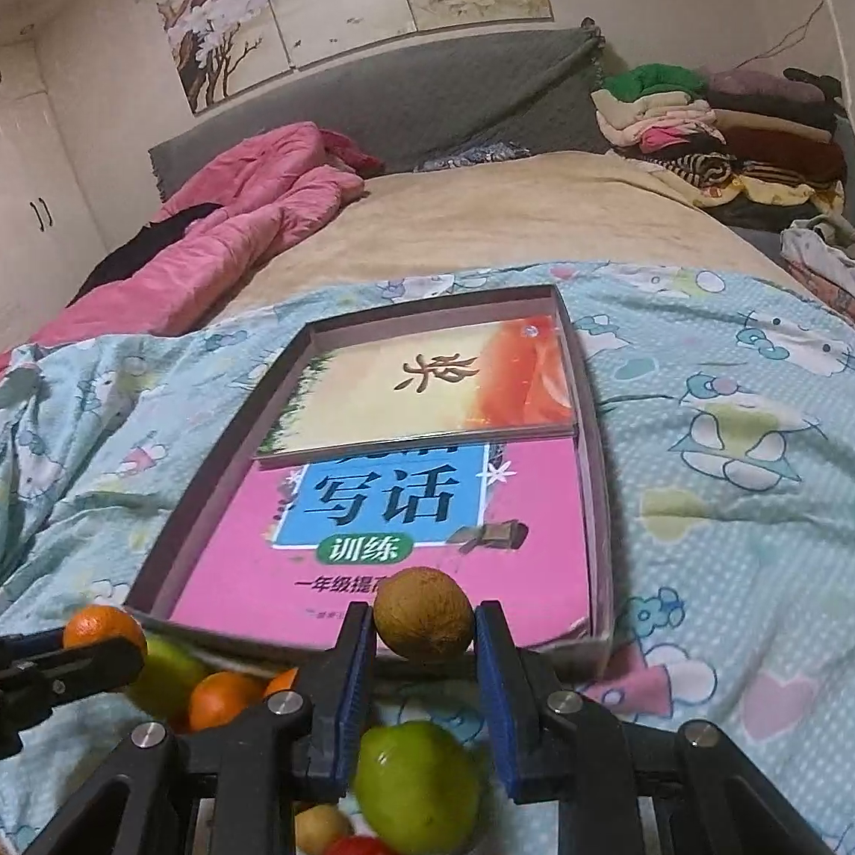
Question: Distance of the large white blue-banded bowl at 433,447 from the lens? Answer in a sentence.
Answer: I can't find the large white blue-banded bowl in this picture.

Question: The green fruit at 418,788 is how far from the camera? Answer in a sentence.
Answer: Its depth is about 125 millimetres.

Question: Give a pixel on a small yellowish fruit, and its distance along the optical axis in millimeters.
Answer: 322,829, 135 millimetres

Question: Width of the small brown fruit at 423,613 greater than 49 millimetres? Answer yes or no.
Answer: no

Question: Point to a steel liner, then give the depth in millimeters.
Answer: I'd need a view that shows the steel liner, and this one doesn't.

